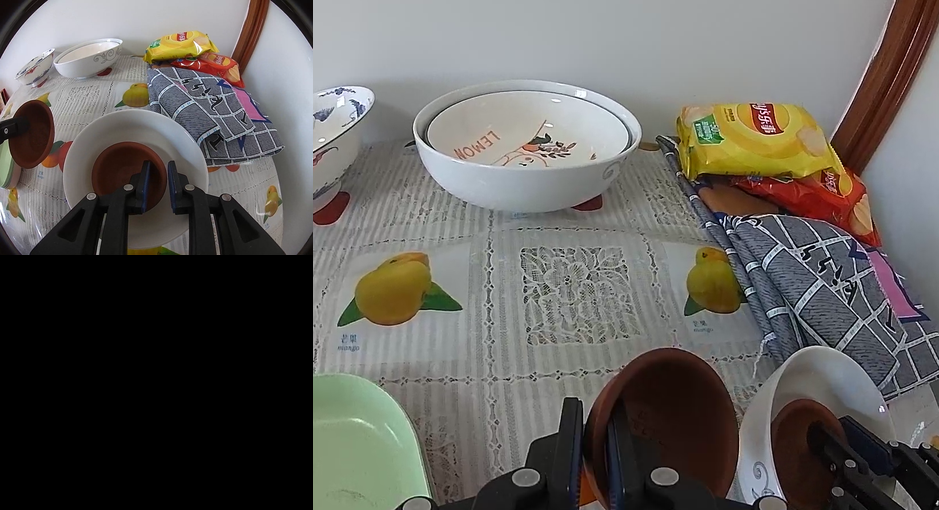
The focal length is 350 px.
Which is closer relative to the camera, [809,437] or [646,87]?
[809,437]

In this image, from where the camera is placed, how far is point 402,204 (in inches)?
10.49

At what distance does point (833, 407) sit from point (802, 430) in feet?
0.13

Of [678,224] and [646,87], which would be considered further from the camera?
[646,87]

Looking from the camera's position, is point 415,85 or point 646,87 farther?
point 646,87

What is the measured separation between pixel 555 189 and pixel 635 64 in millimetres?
244

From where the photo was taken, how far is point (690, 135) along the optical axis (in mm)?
360

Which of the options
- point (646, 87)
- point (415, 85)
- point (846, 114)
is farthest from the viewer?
point (846, 114)

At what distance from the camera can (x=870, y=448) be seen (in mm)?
153

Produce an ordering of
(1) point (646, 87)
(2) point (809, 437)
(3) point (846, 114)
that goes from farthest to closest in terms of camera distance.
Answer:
(3) point (846, 114)
(1) point (646, 87)
(2) point (809, 437)

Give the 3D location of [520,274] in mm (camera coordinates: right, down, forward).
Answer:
(-74, 13, 239)

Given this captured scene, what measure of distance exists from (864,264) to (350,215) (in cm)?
50.2

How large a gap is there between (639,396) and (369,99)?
1.129 ft

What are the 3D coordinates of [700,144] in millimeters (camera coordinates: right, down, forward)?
(77, -116, 349)

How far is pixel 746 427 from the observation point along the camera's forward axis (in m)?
0.16

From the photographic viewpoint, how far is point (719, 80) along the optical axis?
42.7cm

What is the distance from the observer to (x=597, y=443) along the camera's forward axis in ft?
0.30

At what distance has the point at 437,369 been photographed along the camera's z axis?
178mm

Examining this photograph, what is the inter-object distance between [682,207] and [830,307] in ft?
0.59

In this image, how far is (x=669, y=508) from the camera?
61 mm

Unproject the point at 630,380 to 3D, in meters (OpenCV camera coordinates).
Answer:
(0.002, 0.043, 0.116)

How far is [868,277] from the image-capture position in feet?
1.01

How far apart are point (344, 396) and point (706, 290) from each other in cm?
26.2
